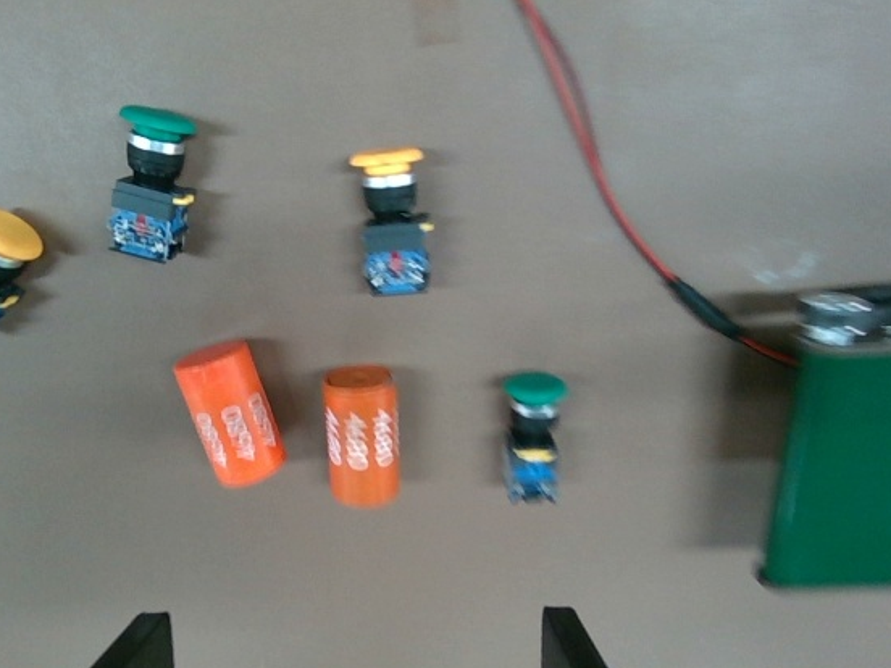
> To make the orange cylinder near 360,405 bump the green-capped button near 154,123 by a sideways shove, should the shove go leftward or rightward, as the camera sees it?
Leftward.
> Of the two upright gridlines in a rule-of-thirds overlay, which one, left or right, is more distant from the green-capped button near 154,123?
Right.
